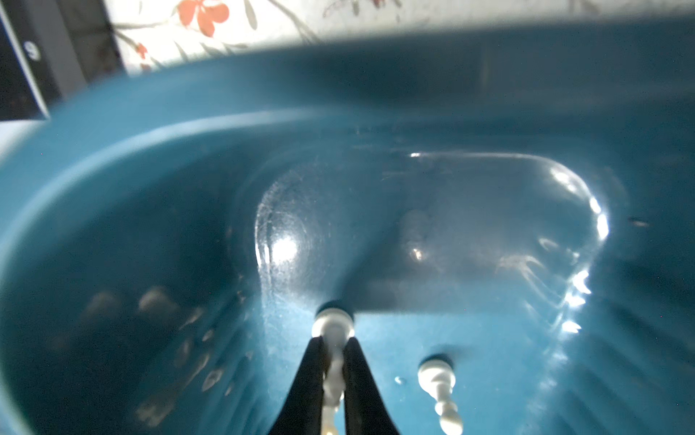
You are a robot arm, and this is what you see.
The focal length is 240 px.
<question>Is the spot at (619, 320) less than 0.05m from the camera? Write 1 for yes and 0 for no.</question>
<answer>0</answer>
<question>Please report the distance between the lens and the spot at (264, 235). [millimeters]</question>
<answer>95mm</answer>
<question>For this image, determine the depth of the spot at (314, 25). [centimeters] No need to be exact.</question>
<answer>7cm</answer>
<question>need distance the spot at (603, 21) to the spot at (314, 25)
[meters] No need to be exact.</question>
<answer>0.08m</answer>
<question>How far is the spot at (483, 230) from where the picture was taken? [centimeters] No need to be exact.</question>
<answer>9cm</answer>
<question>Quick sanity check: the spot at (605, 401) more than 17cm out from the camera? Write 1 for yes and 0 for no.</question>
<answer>0</answer>
